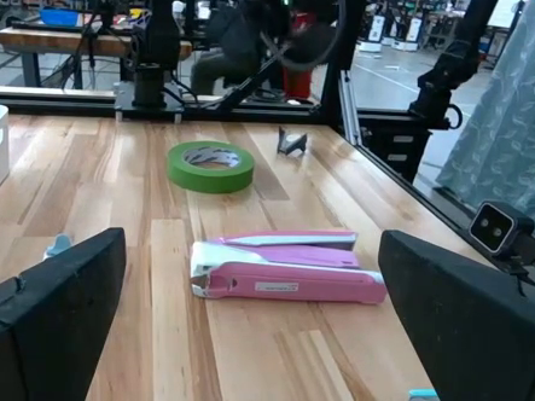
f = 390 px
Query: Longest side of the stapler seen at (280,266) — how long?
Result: About 6.0 in.
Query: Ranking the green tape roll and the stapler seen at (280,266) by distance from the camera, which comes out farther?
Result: The green tape roll.
